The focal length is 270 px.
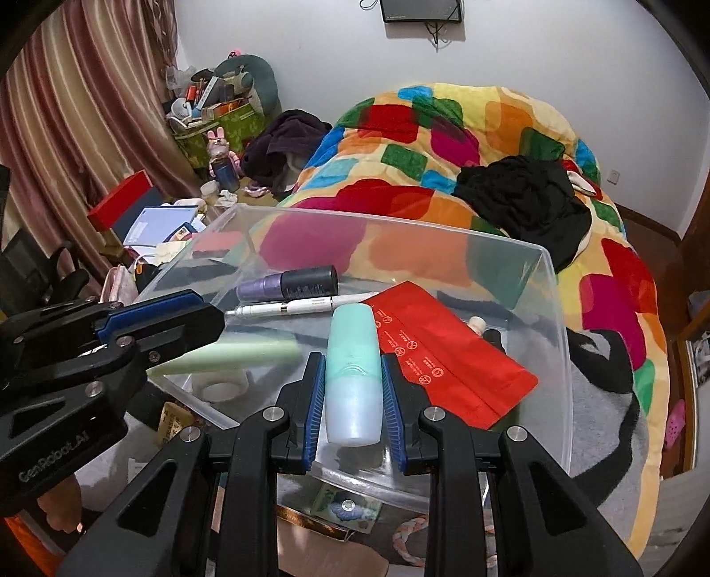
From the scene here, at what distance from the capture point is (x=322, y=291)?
213 mm

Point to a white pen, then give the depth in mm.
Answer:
[293,306], 211 mm

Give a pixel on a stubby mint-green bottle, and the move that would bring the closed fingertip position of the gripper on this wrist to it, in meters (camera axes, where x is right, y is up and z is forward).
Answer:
(354,377), offset (0.001, 0.004, -0.025)

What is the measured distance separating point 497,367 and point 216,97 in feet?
6.25

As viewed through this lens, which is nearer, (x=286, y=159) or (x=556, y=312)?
(x=556, y=312)

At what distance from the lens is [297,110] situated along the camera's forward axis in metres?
0.84

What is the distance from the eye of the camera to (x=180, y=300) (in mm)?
117

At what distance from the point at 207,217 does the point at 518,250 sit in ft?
2.79

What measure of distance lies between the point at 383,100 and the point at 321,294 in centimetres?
67.3

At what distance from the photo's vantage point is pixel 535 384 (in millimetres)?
106

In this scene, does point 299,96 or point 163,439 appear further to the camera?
point 299,96

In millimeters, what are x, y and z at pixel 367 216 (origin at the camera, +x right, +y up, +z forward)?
(12, 54, 184)

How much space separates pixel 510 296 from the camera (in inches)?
7.09

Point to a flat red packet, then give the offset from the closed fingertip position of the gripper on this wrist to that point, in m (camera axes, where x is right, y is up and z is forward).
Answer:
(444, 351), offset (0.050, 0.006, 0.009)

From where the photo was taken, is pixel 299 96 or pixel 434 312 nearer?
pixel 434 312

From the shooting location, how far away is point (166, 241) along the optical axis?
0.65 metres

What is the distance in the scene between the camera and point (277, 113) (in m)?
1.48

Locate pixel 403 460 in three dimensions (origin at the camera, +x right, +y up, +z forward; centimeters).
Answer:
(1.5, -4.6, 6.5)

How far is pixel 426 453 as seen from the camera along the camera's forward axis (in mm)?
64

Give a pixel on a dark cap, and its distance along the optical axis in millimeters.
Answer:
(289, 284), 215 millimeters

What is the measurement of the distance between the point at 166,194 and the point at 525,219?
1.88m
